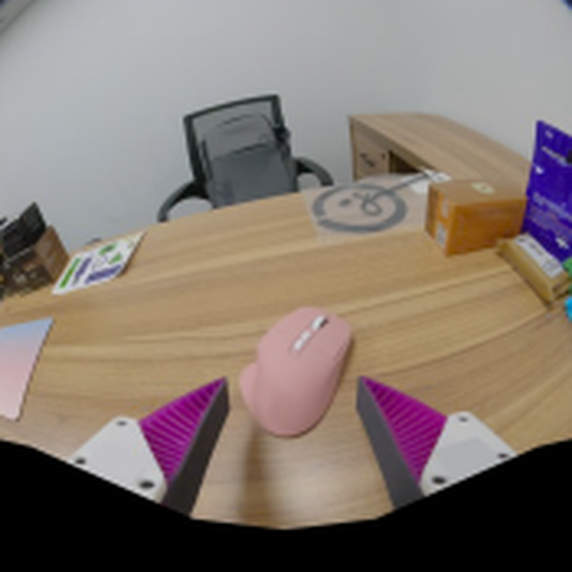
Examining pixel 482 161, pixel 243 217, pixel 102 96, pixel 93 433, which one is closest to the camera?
pixel 93 433

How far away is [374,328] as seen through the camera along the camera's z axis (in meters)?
0.275

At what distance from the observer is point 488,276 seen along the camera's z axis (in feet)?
0.955

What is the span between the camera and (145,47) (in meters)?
0.981

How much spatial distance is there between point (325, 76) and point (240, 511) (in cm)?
169.0

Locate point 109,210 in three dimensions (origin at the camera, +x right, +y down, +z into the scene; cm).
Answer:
(-117.1, -48.3, 158.6)

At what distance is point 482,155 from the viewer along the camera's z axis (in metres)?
0.604

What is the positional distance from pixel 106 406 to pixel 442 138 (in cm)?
103.7

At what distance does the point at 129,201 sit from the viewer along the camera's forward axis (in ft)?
5.142

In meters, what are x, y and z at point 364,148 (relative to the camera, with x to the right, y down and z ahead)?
(0.316, -0.545, 1.020)

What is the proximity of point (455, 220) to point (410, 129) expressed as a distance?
0.760 meters

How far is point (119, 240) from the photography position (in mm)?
520

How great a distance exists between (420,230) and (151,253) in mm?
436

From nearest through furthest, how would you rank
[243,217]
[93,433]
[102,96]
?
[93,433] → [243,217] → [102,96]

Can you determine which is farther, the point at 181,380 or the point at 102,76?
the point at 102,76

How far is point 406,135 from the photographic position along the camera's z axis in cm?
76.3

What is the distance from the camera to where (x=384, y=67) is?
1.173m

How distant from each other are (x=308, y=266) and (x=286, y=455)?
0.232 m

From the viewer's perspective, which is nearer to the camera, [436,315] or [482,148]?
[436,315]

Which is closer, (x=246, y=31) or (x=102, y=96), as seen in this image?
(x=246, y=31)

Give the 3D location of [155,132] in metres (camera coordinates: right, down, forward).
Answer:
(-0.747, -0.864, 1.332)

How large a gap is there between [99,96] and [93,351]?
165.9 cm

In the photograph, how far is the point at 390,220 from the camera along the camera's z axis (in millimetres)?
407
